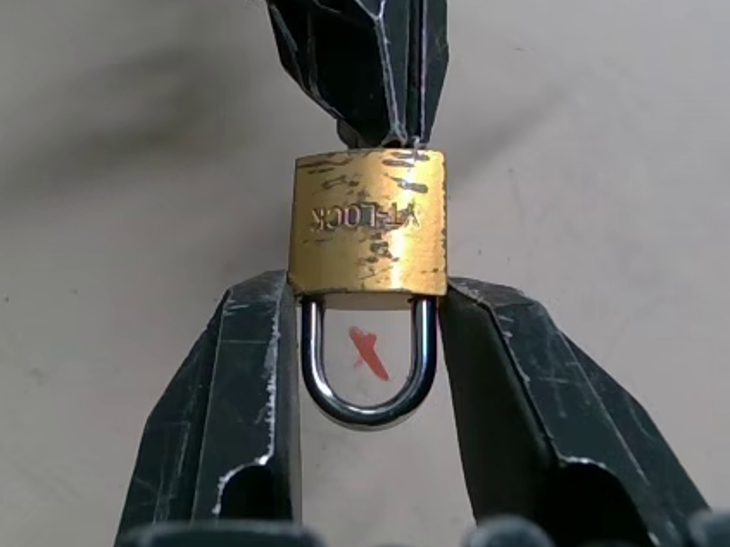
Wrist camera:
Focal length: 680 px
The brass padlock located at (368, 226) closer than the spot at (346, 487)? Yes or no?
Yes
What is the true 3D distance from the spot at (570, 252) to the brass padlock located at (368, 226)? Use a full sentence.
As the crow flies, the spot at (570, 252) to the brass padlock located at (368, 226) is 161 millimeters.
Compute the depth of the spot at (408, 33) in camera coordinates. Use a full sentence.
The range from the camera to the spot at (408, 33) is 122 millimeters.
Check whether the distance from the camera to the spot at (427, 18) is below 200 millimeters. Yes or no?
Yes
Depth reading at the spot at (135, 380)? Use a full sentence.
From where the picture was taken, the spot at (135, 380) is about 160 millimeters away.
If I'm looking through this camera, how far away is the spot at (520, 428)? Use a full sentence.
In this image, the depth of the spot at (520, 428) is roughly 71 millimeters.
